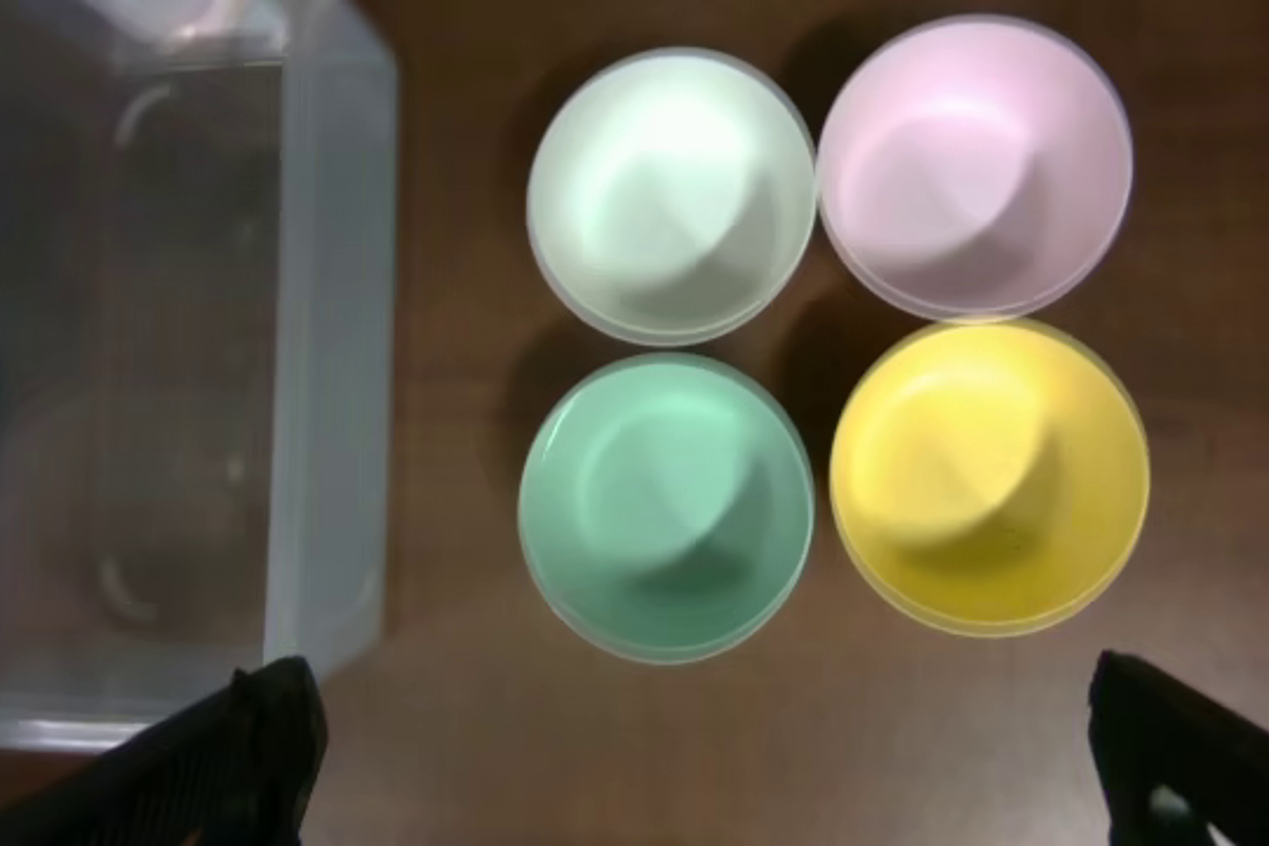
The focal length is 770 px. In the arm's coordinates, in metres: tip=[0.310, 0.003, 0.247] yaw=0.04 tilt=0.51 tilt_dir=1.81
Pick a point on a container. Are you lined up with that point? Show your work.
Container: at (666, 501)
Going straight down, the gripper lands at: (750, 535)
Error right in the picture: about -0.038 m
Error up in the picture: about 0.015 m
Picture right, in the arm's axes = (cos(yaw), sin(yaw)) = (cos(0.04), sin(0.04)) = (0.999, 0.040)
Picture up, in the arm's axes = (-sin(yaw), cos(yaw)) = (-0.040, 0.999)
Move = error right * picture right + error up * picture up = -0.038 * (0.999, 0.040) + 0.015 * (-0.040, 0.999) = (-0.039, 0.013) m
New position = tip + move = (0.310, 0.003) + (-0.039, 0.013) = (0.271, 0.016) m
Distance to move = sqrt((-0.039)^2 + 0.013^2) = 0.041 m
Lined up (within 0.02 m)? 0.041 >= 0.02, so no
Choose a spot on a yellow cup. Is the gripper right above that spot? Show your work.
Yellow cup: at (990, 454)
Going straight down, the gripper lands at: (750, 535)
Error right in the picture: about 0.107 m
Error up in the picture: about 0.037 m
Picture right, in the arm's axes = (cos(yaw), sin(yaw)) = (cos(0.04), sin(0.04)) = (0.999, 0.040)
Picture up, in the arm's axes = (-sin(yaw), cos(yaw)) = (-0.040, 0.999)
Move = error right * picture right + error up * picture up = 0.107 * (0.999, 0.040) + 0.037 * (-0.040, 0.999) = (0.105, 0.041) m
New position = tip + move = (0.310, 0.003) + (0.105, 0.041) = (0.415, 0.044) m
Distance to move = sqrt(0.105^2 + 0.041^2) = 0.113 m
Lined up (within 0.02 m)? 0.113 >= 0.02, so no
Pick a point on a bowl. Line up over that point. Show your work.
Bowl: at (673, 179)
Going straight down, the gripper lands at: (750, 535)
Error right in the picture: about -0.036 m
Error up in the picture: about 0.166 m
Picture right, in the arm's axes = (cos(yaw), sin(yaw)) = (cos(0.04), sin(0.04)) = (0.999, 0.040)
Picture up, in the arm's axes = (-sin(yaw), cos(yaw)) = (-0.040, 0.999)
Move = error right * picture right + error up * picture up = -0.036 * (0.999, 0.040) + 0.166 * (-0.040, 0.999) = (-0.043, 0.164) m
New position = tip + move = (0.310, 0.003) + (-0.043, 0.164) = (0.267, 0.167) m
Distance to move = sqrt((-0.043)^2 + 0.164^2) = 0.170 m
Lined up to begin with (within 0.02 m)? 0.170 >= 0.02, so no
